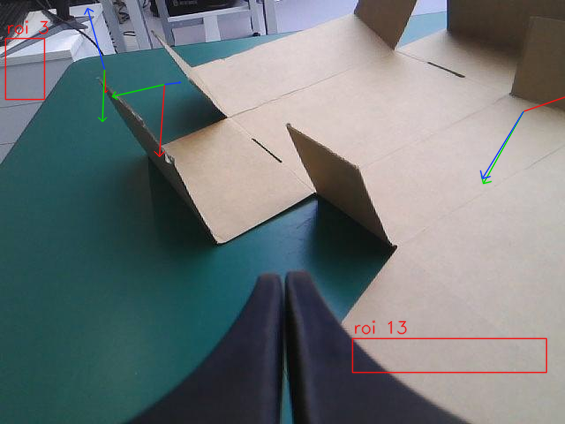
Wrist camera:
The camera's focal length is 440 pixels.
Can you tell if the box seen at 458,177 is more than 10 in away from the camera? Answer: yep
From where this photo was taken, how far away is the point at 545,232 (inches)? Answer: 13.7
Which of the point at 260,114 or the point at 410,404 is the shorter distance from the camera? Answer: point at 410,404
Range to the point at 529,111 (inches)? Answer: 18.8
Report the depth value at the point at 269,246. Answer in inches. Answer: 14.2
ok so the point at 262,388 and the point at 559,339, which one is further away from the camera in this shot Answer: point at 559,339
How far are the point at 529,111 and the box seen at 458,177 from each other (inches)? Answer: 5.8
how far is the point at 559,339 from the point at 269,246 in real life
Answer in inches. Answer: 8.2
